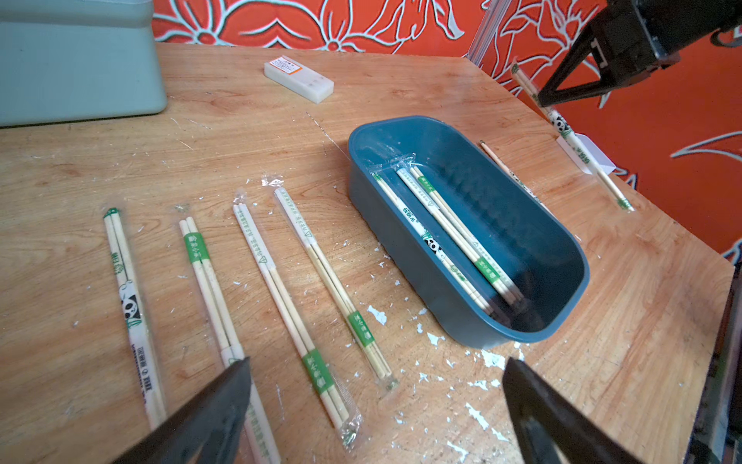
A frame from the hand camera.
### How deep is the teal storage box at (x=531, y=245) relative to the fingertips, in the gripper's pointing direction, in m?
0.190 m.

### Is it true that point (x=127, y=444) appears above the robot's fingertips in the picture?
No.

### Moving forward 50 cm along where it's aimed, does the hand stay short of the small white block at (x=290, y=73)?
No.

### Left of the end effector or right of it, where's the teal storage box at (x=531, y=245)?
Right.

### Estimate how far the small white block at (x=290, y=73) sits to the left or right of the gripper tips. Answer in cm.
Left 12.8 cm.

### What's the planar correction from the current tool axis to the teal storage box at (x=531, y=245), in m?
Right 0.178 m and down 0.065 m.

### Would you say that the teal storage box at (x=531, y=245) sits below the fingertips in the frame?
No.

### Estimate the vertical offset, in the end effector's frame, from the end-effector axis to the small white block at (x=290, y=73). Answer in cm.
Up 10.2 cm.

